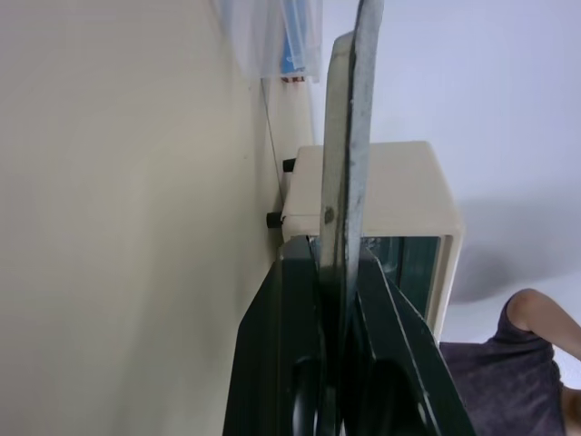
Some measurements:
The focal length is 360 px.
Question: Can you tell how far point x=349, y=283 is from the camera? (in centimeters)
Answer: around 6.4 cm

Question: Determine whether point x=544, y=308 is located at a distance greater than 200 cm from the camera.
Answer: no

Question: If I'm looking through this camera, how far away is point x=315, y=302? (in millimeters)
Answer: around 62 mm

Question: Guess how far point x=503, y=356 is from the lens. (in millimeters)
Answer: around 874 mm

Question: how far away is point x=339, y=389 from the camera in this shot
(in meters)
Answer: around 0.064 m

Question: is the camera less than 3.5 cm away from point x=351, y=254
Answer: no

